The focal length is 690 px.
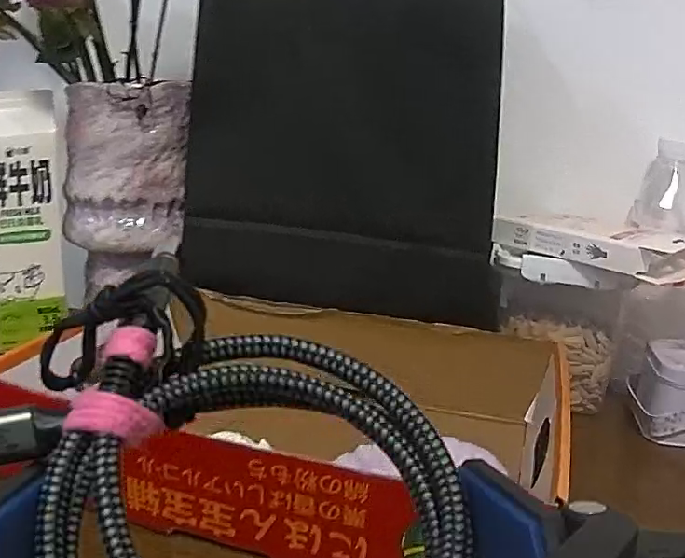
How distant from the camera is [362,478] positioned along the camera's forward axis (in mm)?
303

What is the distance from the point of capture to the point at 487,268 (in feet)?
1.681

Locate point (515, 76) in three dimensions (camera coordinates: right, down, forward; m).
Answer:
(0.158, -0.180, 0.591)

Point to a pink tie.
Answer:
(114, 417)

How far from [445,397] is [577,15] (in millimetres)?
352

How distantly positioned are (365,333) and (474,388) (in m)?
0.094

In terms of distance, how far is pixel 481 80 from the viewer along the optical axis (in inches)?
18.88

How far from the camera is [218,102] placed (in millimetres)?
547

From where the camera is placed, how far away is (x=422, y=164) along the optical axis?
1.676 ft

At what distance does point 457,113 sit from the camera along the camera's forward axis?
492mm

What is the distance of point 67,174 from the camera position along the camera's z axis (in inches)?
22.62

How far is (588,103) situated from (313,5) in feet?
0.844

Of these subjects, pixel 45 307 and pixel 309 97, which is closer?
pixel 309 97

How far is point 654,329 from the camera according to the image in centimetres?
54.8

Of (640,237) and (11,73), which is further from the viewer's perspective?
(11,73)

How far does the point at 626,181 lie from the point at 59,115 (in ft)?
1.942

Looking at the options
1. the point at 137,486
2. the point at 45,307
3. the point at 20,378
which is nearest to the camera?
the point at 137,486

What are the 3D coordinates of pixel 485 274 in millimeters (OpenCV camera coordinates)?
(107, -3, 514)
